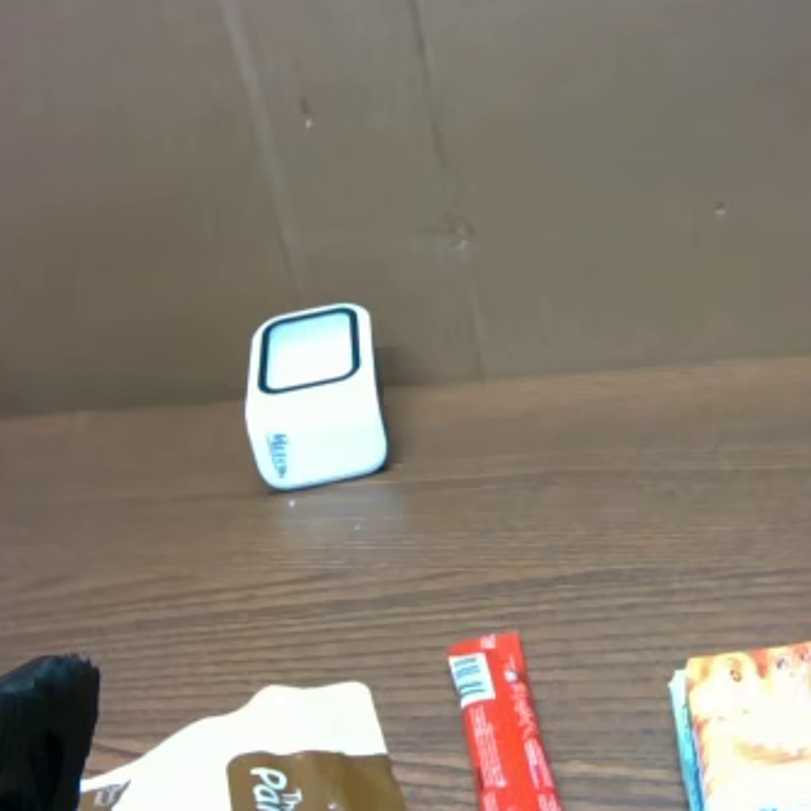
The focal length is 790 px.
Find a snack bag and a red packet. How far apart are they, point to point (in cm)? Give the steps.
Snack bag: at (268, 780), depth ≈ 28.5 cm
Red packet: at (515, 787), depth ≈ 28.3 cm
Gap across the image ≈ 9.0 cm
Depth gap = 28.5 - 28.3 = 0.2 cm
Straight-line distance = √(gap across the image² + depth gap²) = √(9.0² + 0.2²) = 9.0 cm
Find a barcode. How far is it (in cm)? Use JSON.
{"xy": [467, 666], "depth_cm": 34.3}
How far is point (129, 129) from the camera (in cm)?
62.4
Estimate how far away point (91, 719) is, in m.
0.10
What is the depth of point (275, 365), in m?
0.55
